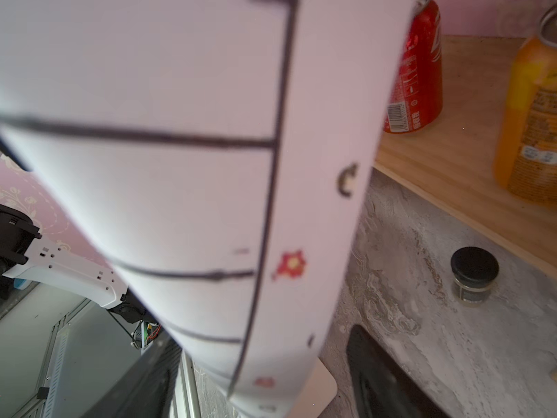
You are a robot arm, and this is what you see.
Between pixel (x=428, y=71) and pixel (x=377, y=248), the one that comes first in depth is pixel (x=428, y=71).
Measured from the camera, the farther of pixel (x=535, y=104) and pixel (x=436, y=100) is pixel (x=436, y=100).
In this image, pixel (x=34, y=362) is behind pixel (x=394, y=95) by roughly 553 mm.
